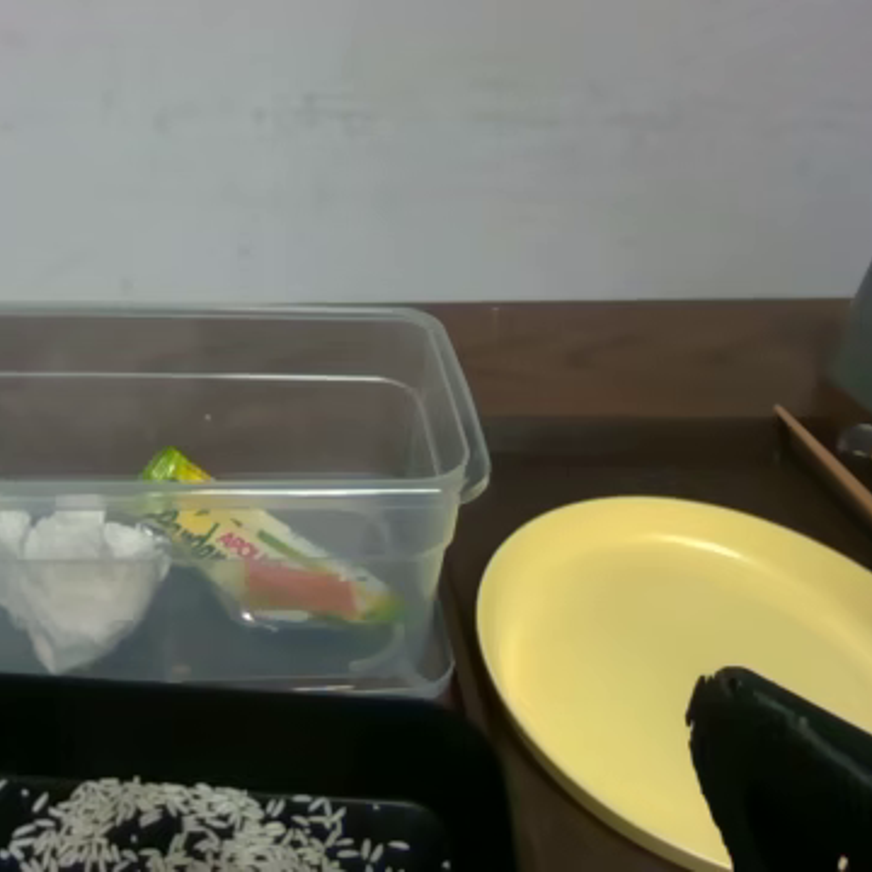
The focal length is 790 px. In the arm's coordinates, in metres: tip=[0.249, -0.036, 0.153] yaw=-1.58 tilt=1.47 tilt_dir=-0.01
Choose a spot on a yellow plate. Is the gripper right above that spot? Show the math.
Yellow plate: at (647, 592)
Spot straight below the gripper: below the picture
Error right in the picture ≈ 0.147 m
Error up in the picture ≈ 0.195 m
Picture right, in the arm's axes = (cos(yaw), sin(yaw)) = (cos(-1.58), sin(-1.58)) = (-0.009, -1.000)
Picture up, in the arm's axes = (-sin(yaw), cos(yaw)) = (1.000, -0.009)
Move = error right × picture right + error up × picture up = 0.147 × (-0.009, -1.000) + 0.195 × (1.000, -0.009) = (0.194, -0.149) m
Target = tip + move = (0.249, -0.036) + (0.194, -0.149) = (0.443, -0.185) m
Distance to move = √(0.194² + (-0.149)²) = 0.245 m
Lined up (within 0.02 m)? 0.245 ≥ 0.02, so no
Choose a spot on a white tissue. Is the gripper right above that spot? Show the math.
White tissue: at (71, 568)
Spot straight below the gripper: below the picture
Error right in the picture ≈ -0.080 m
Error up in the picture ≈ 0.132 m
Picture right, in the arm's axes = (cos(yaw), sin(yaw)) = (cos(-1.58), sin(-1.58)) = (-0.009, -1.000)
Picture up, in the arm's axes = (-sin(yaw), cos(yaw)) = (1.000, -0.009)
Move = error right × picture right + error up × picture up = -0.080 × (-0.009, -1.000) + 0.132 × (1.000, -0.009) = (0.133, 0.079) m
Target = tip + move = (0.249, -0.036) + (0.133, 0.079) = (0.382, 0.043) m
Distance to move = √(0.133² + 0.079²) = 0.155 m
Lined up (within 0.02 m)? 0.155 ≥ 0.02, so no
